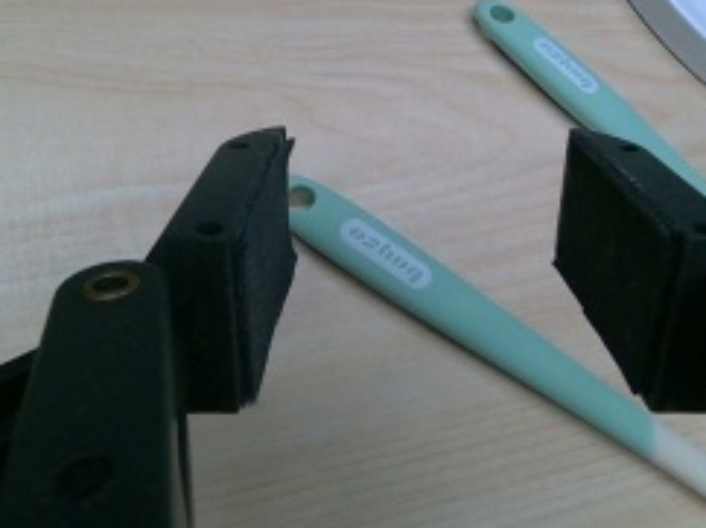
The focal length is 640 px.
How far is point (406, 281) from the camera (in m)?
0.149
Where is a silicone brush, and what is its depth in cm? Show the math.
Location: (336, 226)
Opposite edges: (498, 365), (524, 326)
Size in pixels = √((524 - 498)² + (365 - 326)²) = 47 px
Real size ≈ 1.1 cm
Distance = focal length · real size / size in pixels = 640 · 1.1 / 47 = 15.0 cm
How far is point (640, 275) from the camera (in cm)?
8.4
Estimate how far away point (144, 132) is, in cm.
16.0
